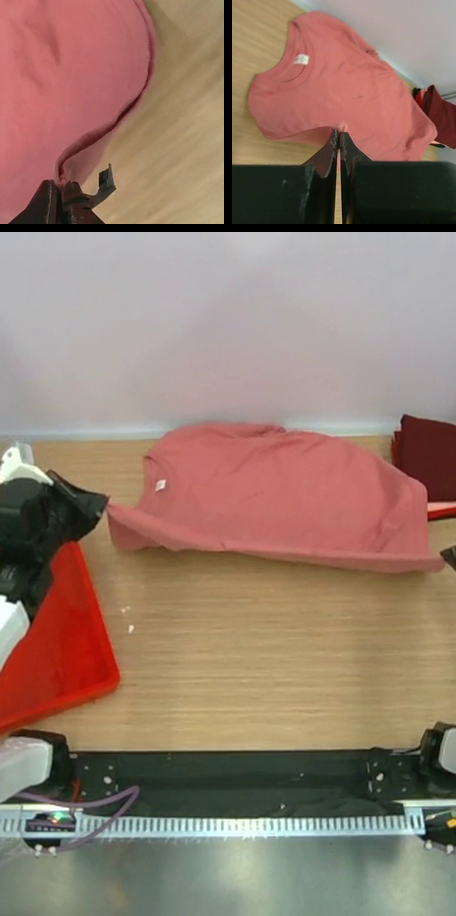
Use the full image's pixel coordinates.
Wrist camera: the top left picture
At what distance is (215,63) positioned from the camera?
0.260 m

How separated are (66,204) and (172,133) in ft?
0.625

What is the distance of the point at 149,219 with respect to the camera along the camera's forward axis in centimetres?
32.0

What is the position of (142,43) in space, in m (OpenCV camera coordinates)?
(0.022, -0.052, 0.278)

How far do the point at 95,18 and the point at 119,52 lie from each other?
0.111ft

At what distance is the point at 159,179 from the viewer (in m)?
0.304

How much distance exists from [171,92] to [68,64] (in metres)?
0.094

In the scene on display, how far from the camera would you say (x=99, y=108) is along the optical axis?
0.309m

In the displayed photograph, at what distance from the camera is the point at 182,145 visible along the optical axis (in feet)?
0.942

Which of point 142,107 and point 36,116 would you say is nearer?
point 142,107

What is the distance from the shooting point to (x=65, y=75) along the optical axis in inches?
12.42

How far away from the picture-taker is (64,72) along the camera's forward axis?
1.034 ft

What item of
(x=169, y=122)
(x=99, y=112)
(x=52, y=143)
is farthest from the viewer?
(x=52, y=143)

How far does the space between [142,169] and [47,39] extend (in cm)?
14.5

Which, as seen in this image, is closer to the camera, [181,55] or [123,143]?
[181,55]

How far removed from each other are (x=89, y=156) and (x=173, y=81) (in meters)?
0.107

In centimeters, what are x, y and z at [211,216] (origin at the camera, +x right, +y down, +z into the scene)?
(8.1, 8.6, 29.0)

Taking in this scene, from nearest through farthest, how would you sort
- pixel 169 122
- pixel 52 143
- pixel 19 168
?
pixel 169 122
pixel 52 143
pixel 19 168

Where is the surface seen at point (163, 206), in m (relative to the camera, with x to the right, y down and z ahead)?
(0.045, 0.084, 0.309)

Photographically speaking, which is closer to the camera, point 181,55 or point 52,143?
point 181,55

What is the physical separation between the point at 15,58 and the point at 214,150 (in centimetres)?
20.1

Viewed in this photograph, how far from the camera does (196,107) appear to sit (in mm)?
274

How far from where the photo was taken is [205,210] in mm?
291
